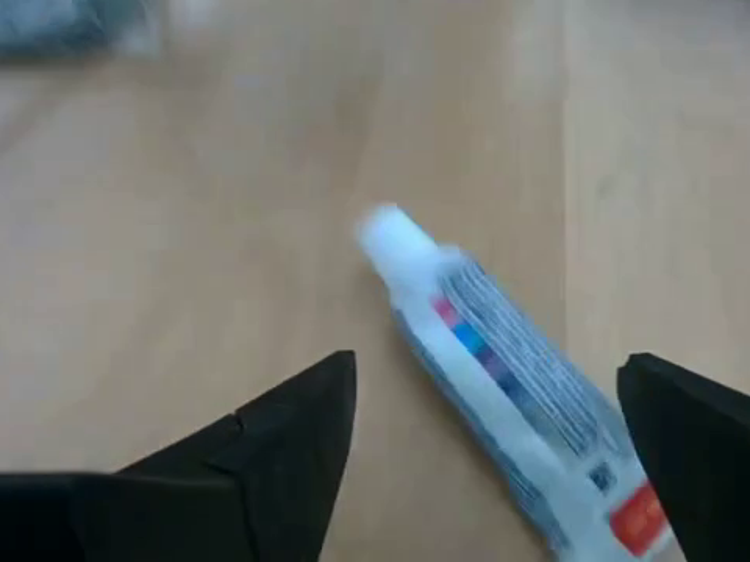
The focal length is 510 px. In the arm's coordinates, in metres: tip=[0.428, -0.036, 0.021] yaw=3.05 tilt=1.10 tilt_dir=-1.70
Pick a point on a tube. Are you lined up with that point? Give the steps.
Tube: at (505, 377)
Going straight down, the gripper lands at: (481, 383)
Offset right in the picture ~ 0.006 m
Offset up in the picture ~ 0.002 m
Picture right, in the arm's axes = (cos(yaw), sin(yaw)) = (cos(3.05), sin(3.05)) = (-0.996, 0.091)
Picture up, in the arm's axes = (-sin(yaw), cos(yaw)) = (-0.091, -0.996)
Move = offset right * picture right + offset up * picture up = 0.006 * (-0.996, 0.091) + 0.002 * (-0.091, -0.996) = (-0.006, -0.001) m
Goal = tip + move = (0.428, -0.036) + (-0.006, -0.001) = (0.422, -0.037) m
Length of the move = sqrt((-0.006)**2 + (-0.001)**2) = 0.006 m
Lined up (within 0.02 m)? 0.006 < 0.02, so yes
